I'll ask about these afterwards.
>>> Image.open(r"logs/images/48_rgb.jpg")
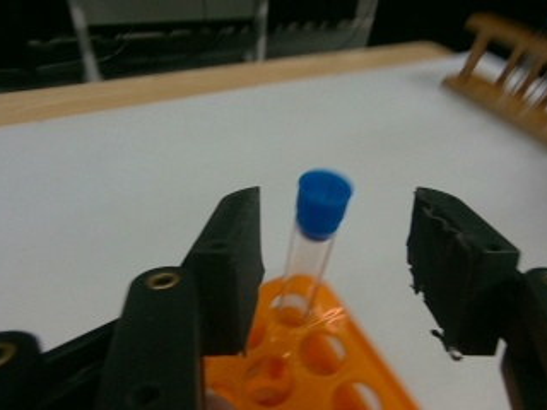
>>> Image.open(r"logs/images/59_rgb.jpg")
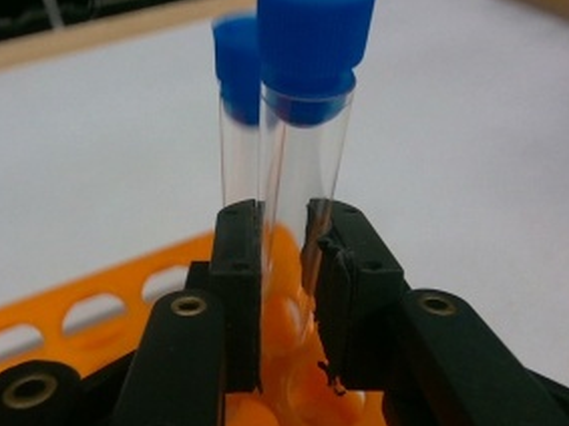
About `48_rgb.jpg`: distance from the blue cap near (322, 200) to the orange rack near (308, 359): 0.07 m
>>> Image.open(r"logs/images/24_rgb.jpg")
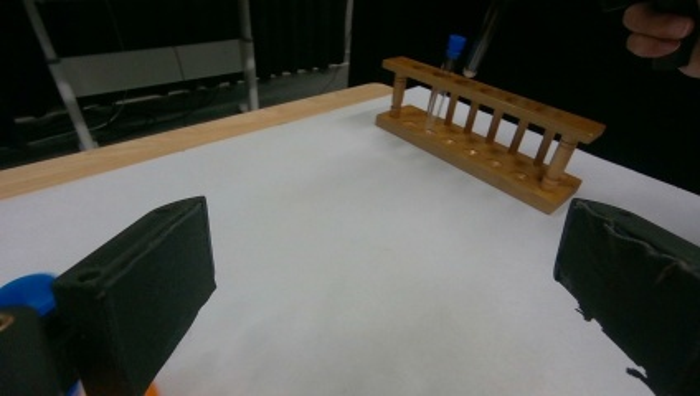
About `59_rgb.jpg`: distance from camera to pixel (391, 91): 0.29 m
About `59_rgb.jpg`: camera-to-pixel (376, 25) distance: 0.36 m
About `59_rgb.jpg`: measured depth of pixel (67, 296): 0.12 m
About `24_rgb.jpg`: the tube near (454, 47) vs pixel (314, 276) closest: pixel (314, 276)
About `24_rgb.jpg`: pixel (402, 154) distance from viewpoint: 0.42 m
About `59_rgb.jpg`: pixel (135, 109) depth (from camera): 0.27 m
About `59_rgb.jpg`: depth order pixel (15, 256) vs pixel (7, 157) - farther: pixel (7, 157)
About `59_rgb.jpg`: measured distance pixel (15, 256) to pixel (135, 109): 0.12 m
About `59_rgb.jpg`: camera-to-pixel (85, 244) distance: 0.19 m
